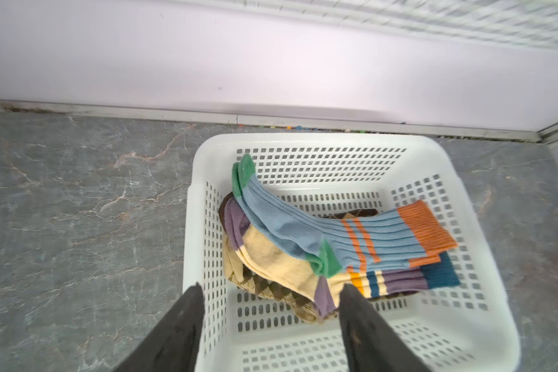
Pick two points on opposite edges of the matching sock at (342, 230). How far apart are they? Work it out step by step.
Real span ~ 27.4 cm
Opposite edges: (238, 202), (438, 256)
Span in pixels = sqrt((438 - 238)**2 + (256 - 202)**2) = 207 px
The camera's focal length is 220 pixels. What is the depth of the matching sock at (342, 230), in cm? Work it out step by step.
Depth = focal length * real span / span in pixels = 220 * 27.4 / 207 = 29.1 cm
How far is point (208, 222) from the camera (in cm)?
24.9
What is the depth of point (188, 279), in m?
0.21
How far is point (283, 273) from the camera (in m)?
0.27
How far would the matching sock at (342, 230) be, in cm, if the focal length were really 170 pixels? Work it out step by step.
Depth = focal length * real span / span in pixels = 170 * 27.4 / 207 = 22.5 cm
